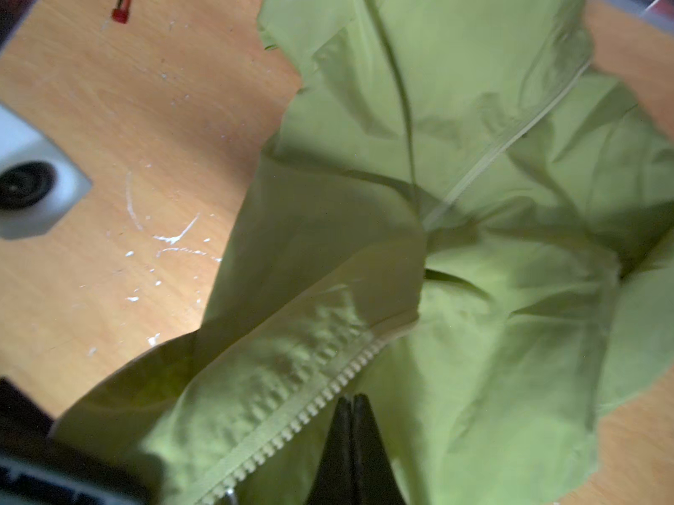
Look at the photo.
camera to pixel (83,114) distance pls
34.4 cm
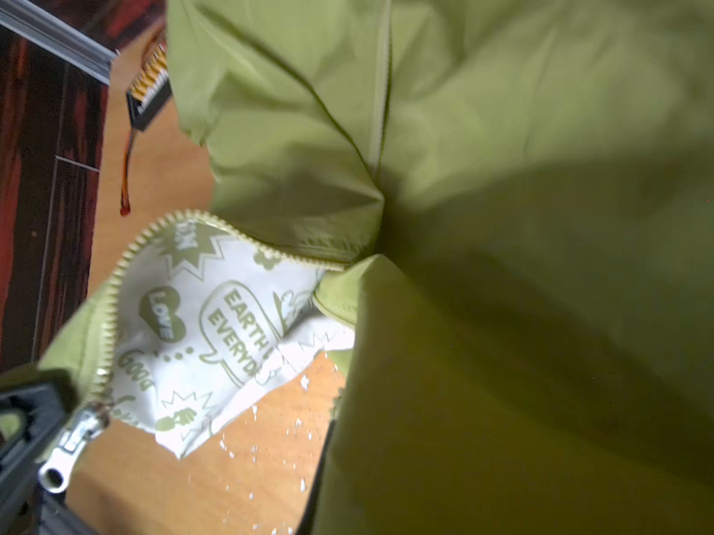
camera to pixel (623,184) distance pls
15.3 cm
